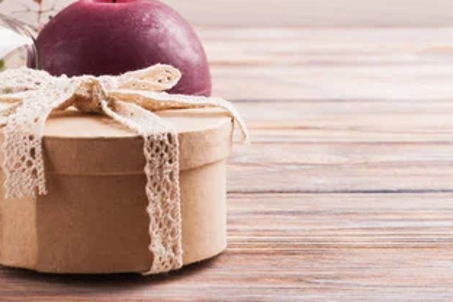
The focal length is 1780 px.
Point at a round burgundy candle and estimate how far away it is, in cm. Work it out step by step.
Position in the image: (124, 41)
Edges: (41, 31), (205, 54)
Apparent size = sqrt((205 - 41)^2 + (54 - 31)^2) = 166 px
Real size ≈ 8.0 cm
Depth = focal length * real size / apparent size = 1780 * 8.0 / 166 = 85.8 cm
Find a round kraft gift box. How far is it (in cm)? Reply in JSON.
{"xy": [109, 195], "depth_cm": 71.2}
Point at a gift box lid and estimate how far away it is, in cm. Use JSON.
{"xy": [119, 143], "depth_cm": 70.9}
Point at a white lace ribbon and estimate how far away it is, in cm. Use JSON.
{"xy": [84, 95], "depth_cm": 74.7}
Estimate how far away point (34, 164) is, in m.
0.709
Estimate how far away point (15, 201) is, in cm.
72.1
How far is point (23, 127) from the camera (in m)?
0.717
